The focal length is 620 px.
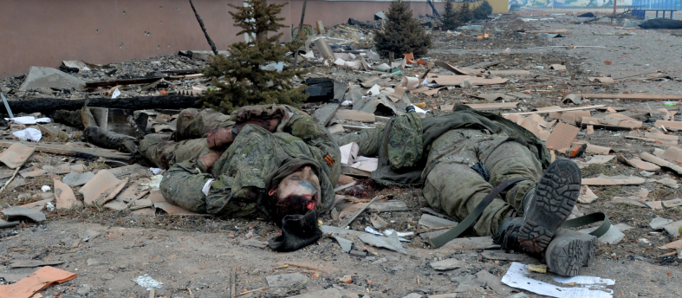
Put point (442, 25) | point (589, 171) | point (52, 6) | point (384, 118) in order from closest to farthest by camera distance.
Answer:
point (589, 171)
point (384, 118)
point (52, 6)
point (442, 25)

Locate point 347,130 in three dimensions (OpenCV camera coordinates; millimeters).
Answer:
(63, -194, 6431)

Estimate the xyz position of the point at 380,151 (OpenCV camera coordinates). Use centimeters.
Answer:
(30, 1, 469)

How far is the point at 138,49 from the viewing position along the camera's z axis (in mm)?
10509

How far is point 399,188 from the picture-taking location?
14.9 ft

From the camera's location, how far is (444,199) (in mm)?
3776

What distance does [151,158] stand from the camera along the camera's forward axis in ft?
16.3

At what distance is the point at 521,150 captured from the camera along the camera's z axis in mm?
3964

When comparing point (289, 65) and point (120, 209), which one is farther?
point (289, 65)

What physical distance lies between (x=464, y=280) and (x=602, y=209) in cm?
162

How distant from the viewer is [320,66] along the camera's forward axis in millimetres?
11892

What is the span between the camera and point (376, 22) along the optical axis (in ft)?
87.0

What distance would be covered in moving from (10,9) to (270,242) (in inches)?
239

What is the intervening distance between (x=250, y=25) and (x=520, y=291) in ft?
13.1

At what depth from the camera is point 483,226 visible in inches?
136

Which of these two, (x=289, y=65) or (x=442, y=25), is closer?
(x=289, y=65)

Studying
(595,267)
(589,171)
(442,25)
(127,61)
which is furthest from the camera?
(442,25)

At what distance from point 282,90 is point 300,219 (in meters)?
2.86

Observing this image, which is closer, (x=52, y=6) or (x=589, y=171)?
(x=589, y=171)

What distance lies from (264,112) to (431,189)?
50.8 inches

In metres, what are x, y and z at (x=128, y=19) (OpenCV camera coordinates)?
(-3.49, -2.13, 10.17)

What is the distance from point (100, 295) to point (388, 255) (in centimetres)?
142

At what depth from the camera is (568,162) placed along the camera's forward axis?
2729 millimetres
